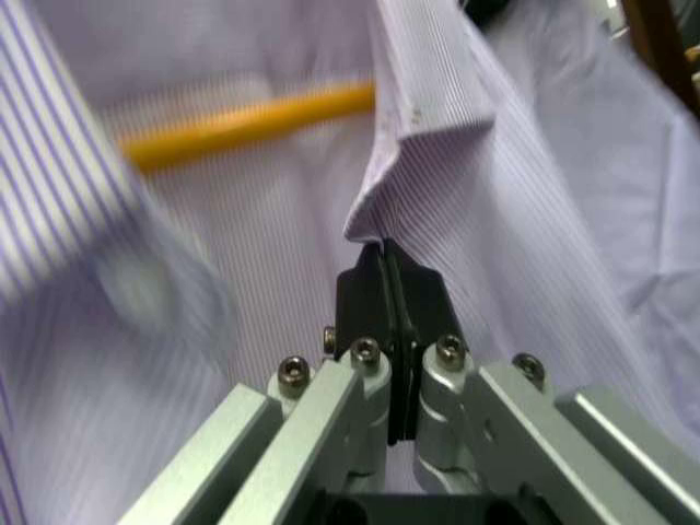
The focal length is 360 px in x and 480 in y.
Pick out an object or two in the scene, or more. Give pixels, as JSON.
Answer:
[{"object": "fabric", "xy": [513, 164]}, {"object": "yellow hanger bar", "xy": [251, 123]}]

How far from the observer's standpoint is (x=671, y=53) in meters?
0.379
